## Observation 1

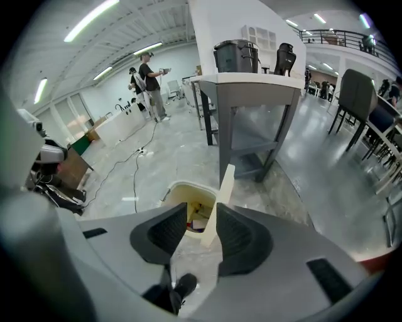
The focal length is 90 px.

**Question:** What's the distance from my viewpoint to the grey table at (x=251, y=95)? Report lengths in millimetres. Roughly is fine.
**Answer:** 274 mm.

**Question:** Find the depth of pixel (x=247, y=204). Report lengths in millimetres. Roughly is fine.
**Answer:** 674 mm.

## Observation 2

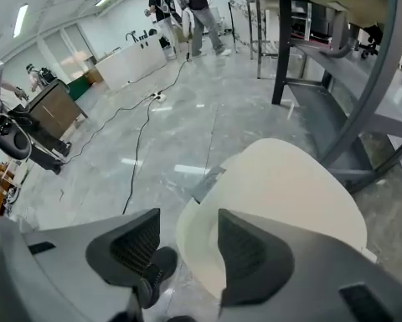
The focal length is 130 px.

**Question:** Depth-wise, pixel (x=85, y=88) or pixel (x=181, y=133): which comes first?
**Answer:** Pixel (x=181, y=133).

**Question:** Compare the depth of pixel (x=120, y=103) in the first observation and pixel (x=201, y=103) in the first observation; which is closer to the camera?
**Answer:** Pixel (x=201, y=103) in the first observation.

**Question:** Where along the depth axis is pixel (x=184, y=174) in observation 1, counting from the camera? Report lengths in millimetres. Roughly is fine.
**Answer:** 962 mm.

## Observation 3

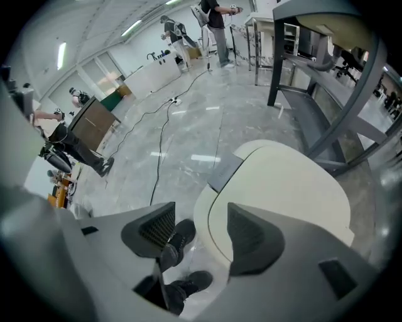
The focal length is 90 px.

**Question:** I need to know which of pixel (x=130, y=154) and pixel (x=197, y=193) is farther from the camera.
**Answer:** Pixel (x=130, y=154).

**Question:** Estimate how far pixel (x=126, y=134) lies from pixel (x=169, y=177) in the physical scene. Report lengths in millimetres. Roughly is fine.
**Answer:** 1126 mm.

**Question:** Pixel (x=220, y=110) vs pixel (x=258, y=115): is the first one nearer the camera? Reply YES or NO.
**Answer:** NO.

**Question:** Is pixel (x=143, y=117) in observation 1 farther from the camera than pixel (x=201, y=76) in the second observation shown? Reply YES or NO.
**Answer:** YES.

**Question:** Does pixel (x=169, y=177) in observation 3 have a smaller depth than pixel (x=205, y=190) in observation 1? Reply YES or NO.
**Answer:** NO.

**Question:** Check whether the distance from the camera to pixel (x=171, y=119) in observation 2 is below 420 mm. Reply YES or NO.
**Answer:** NO.

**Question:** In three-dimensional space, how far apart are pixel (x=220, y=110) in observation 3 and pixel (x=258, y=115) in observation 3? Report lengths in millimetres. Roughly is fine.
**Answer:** 329 mm.

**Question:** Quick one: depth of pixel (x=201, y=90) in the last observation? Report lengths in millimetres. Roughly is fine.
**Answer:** 1081 mm.

